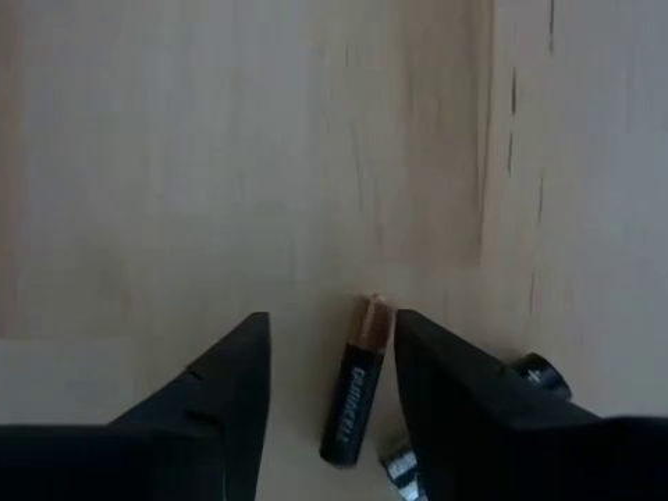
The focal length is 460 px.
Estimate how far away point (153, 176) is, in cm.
12.1
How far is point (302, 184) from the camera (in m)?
0.122
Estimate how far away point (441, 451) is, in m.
0.077
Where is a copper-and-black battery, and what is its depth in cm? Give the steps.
Position in the image: (355, 386)
Edges: (336, 464), (378, 297)
Span in the image = sqrt((378 - 336)**2 + (464 - 297)**2) = 172 px
Actual span ~ 4.5 cm
Distance from the camera = focal length * actual span / span in the image = 460 * 4.5 / 172 = 12.0 cm
